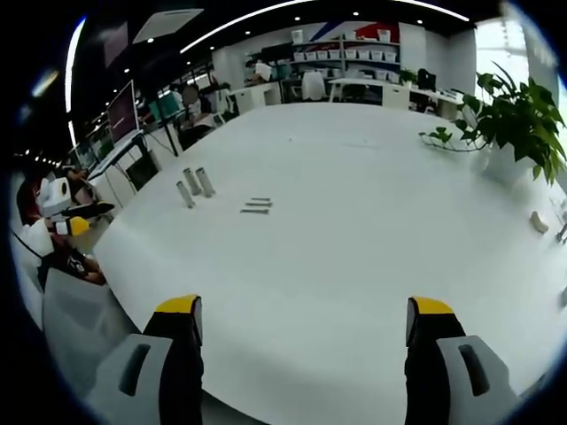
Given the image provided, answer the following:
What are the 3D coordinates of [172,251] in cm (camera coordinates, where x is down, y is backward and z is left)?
(6.3, -27.6, 22.0)

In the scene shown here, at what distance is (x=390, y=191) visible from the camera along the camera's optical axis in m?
0.312

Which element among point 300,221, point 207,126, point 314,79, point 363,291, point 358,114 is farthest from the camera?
point 314,79

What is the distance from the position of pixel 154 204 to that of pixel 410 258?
0.576m

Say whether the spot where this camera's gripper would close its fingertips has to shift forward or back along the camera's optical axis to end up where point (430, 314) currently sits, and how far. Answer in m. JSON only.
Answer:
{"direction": "back", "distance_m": 0.071}

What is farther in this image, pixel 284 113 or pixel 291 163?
pixel 284 113

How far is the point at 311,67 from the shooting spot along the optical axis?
4.011m

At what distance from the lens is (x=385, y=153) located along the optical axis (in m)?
0.416

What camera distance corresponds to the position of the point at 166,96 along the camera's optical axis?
4.020 feet

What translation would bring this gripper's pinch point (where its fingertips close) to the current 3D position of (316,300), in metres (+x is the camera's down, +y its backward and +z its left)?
(0.035, -0.072, -0.019)

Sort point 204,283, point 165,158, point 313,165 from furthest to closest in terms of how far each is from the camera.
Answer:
1. point 165,158
2. point 313,165
3. point 204,283

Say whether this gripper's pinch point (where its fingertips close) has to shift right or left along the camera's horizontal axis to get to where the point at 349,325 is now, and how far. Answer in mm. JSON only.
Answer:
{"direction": "right", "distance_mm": 53}

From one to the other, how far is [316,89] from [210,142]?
377.2cm

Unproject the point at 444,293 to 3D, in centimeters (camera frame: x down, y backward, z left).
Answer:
(9.8, -16.6, -18.7)

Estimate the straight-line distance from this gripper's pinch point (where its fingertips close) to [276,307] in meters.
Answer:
0.087

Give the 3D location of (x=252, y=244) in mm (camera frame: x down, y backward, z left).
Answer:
(42, -267, 63)

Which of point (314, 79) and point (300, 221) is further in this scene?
point (314, 79)

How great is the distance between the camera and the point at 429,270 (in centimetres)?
19.4

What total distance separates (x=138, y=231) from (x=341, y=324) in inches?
18.20

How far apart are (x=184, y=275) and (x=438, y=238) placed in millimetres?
390

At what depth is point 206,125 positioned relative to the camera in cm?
210.4

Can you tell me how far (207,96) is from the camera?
6.895ft

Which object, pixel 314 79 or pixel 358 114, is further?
pixel 314 79

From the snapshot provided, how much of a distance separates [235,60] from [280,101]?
2713mm

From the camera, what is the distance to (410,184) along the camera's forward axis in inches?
12.59

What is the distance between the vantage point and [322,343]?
0.527 ft

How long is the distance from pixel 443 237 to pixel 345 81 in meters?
3.268
